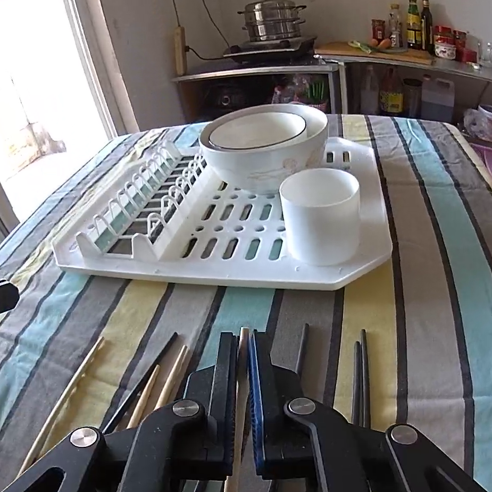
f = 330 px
Question: Suppose the cup and a cup placed at the exact middle of the image trade positions. Which way does the cup travel, right or left?
(A) left
(B) right
Answer: (A)

Question: A puck slides from the matt striped cloth near (473, 363) horizontally toward the left border of the image. Will it go over the image's central vertical line?
(A) no
(B) yes
Answer: (B)

